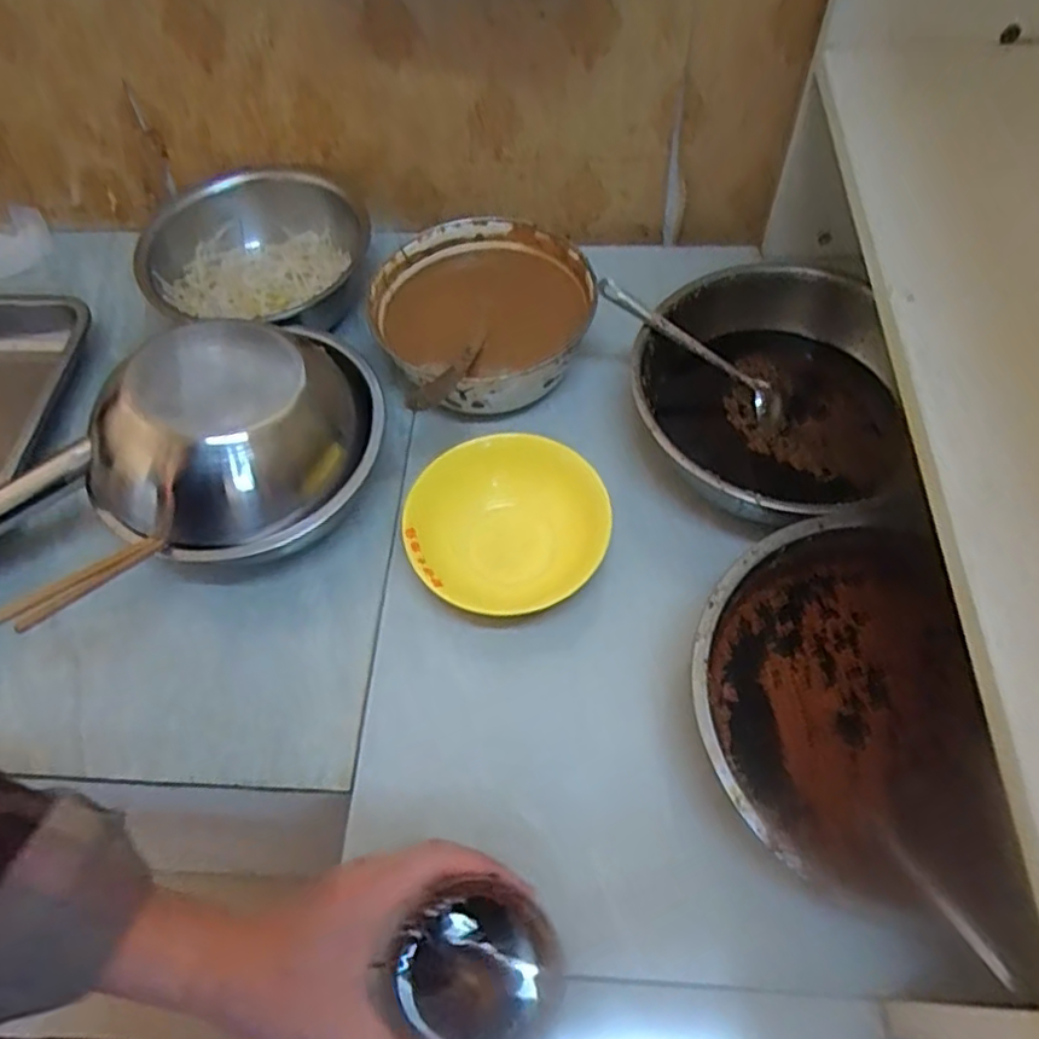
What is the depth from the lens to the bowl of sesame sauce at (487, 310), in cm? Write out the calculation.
Edge pixels: (368, 313), (595, 313)
True span parallel to the image plane ≈ 21.4 cm
Span in pixels = 595 − 368 = 227 px
Focal length ≈ 750 px
Distance = focal length × true span ÷ span in pixels = 750 × 21.4 ÷ 227 = 70.7 cm
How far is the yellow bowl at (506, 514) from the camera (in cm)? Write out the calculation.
Edge pixels: (399, 525), (612, 525)
True span parallel to the image plane ≈ 17.4 cm
Span in pixels = 612 − 399 = 213 px
Distance = focal length × true span ÷ span in pixels = 750 × 17.4 ÷ 213 = 61.3 cm
